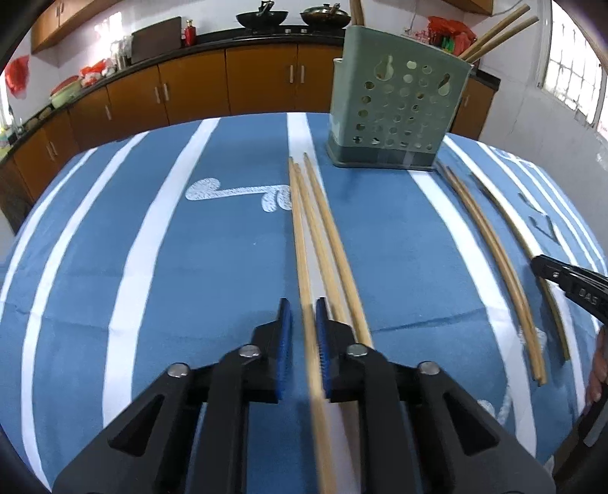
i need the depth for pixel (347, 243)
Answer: Approximately 16.3 cm.
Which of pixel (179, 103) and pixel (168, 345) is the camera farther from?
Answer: Pixel (179, 103).
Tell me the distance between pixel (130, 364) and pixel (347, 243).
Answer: Approximately 16.5 cm.
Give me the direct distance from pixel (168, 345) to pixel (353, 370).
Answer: Approximately 10.4 cm.
